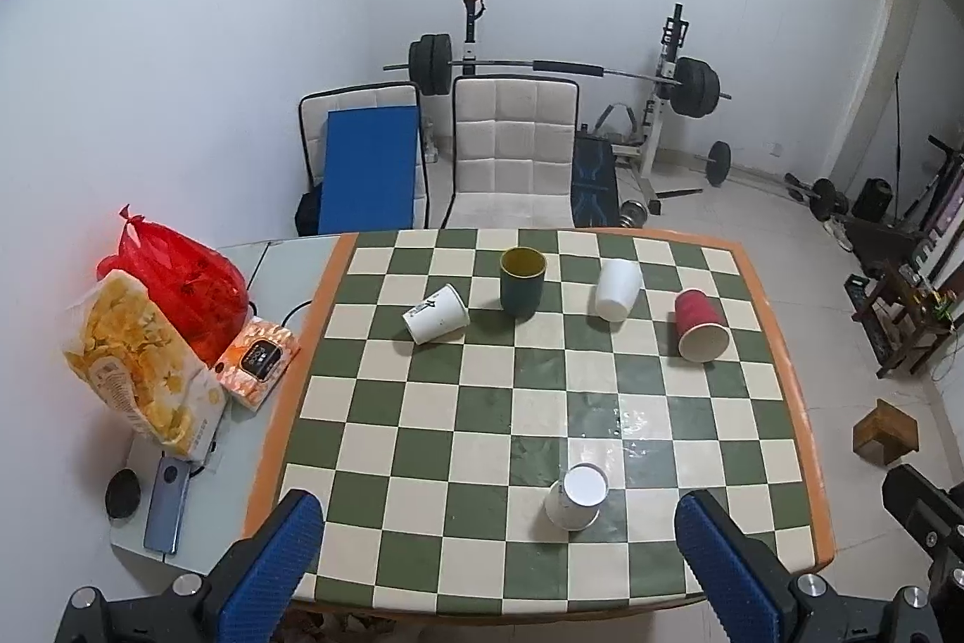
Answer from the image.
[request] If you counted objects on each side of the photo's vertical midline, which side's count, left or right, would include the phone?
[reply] left
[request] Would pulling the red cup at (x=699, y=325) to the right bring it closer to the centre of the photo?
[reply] no
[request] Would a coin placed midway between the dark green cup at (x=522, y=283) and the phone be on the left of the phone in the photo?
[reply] no
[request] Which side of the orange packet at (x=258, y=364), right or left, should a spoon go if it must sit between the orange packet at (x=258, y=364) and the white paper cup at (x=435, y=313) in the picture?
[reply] right
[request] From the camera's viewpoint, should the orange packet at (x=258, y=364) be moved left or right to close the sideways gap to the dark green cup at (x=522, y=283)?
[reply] right
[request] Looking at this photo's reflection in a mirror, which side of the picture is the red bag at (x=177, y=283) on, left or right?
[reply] right
